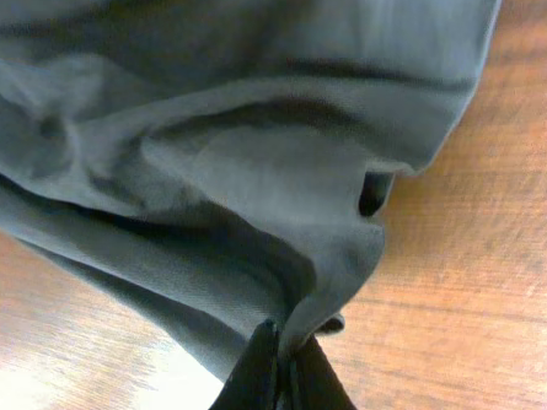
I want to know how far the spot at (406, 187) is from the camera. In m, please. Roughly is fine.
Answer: 0.12 metres
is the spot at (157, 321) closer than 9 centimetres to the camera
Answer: no
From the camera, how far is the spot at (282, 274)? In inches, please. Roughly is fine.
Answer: 6 inches
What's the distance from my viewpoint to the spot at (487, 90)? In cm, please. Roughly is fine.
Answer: 11 centimetres
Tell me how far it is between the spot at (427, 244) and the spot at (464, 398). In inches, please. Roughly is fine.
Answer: 2 inches
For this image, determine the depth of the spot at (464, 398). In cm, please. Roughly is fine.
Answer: 13 centimetres
